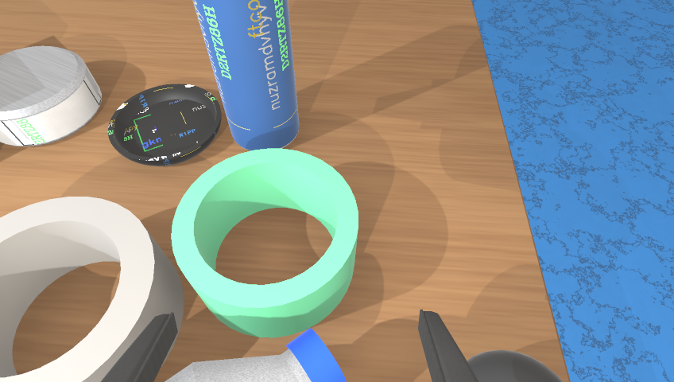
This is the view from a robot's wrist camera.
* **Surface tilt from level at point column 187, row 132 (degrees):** 0
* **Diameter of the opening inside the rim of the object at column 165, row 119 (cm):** 7.6
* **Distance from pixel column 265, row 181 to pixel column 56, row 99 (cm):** 17.3
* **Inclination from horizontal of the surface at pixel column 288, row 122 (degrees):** 90
